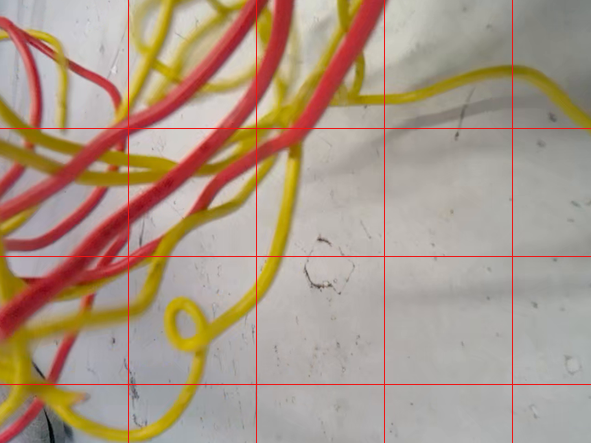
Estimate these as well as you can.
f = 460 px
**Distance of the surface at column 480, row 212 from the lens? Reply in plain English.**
12.9 centimeters, roughly.

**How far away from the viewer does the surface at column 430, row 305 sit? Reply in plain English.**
That's 14.5 centimeters.

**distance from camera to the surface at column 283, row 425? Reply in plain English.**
Depth: 20.7 centimeters.

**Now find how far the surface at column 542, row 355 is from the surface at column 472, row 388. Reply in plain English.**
About 2.5 centimeters.

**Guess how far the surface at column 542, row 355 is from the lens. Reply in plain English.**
About 12.3 centimeters from the camera.

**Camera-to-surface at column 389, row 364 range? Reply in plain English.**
I'd estimate 16.0 centimeters.

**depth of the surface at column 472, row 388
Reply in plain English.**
The surface at column 472, row 388 sits about 13.9 centimeters away.

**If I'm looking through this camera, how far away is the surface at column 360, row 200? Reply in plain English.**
Estimated at 15.7 centimeters.

